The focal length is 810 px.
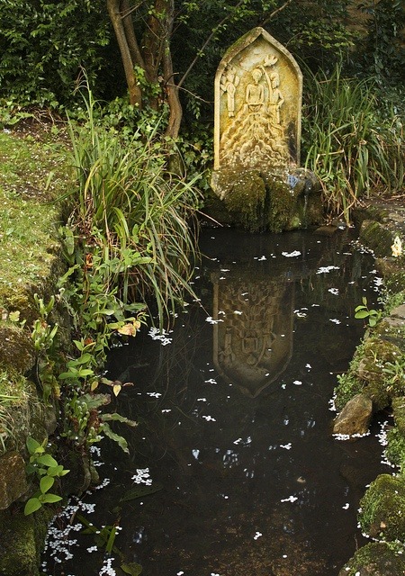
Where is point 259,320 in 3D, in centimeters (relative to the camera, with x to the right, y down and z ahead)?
(39, 23, 557)

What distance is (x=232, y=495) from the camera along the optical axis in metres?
3.64

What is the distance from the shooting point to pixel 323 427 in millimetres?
4195

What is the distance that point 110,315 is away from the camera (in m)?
4.88

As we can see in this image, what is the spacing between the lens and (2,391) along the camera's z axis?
294cm

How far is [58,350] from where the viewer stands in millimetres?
3875

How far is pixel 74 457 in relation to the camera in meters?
3.58

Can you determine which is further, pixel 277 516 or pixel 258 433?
pixel 258 433

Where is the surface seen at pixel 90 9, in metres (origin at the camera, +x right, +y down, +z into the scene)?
(-1.01, -2.50, 7.28)

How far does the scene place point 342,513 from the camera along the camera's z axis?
3.54 m

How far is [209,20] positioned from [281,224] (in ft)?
6.98

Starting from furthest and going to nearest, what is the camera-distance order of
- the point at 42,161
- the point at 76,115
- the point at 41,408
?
the point at 76,115 > the point at 42,161 > the point at 41,408

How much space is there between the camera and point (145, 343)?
519 centimetres

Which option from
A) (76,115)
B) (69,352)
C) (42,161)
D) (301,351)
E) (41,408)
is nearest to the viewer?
(41,408)

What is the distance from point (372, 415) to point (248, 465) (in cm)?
75

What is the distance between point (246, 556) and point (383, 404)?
1323mm

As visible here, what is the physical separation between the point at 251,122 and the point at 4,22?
2429mm

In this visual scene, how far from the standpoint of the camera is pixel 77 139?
584 centimetres

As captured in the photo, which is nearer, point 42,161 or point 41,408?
point 41,408

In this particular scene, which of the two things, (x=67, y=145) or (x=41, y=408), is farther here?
(x=67, y=145)

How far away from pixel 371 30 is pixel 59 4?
4.31 meters

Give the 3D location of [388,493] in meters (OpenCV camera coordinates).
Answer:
(0.76, 0.84, 3.32)

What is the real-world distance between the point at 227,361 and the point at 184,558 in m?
1.84
